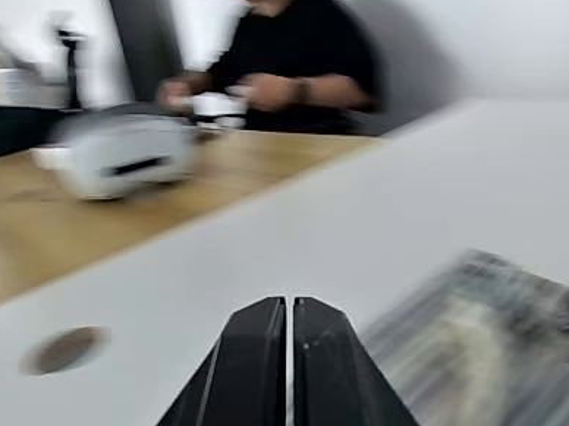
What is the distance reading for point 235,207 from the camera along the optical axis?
1.824ft

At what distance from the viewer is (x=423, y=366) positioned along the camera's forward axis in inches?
9.53

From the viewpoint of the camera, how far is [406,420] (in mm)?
57

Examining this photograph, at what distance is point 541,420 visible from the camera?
192 millimetres

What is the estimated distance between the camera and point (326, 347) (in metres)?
0.07

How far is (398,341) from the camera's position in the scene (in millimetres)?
267

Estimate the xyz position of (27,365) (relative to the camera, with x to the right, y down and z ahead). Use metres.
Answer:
(-0.185, 0.110, 0.315)

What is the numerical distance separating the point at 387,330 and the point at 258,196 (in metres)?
0.33

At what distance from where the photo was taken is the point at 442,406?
8.34 inches

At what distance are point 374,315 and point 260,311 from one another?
0.757ft

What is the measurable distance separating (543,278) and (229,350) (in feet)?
1.00

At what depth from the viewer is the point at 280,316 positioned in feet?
0.26

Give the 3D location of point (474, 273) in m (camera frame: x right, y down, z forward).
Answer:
(0.144, 0.045, 0.327)

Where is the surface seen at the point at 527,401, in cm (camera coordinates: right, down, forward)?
(12.1, 9.4, 20.4)

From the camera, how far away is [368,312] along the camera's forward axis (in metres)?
0.30
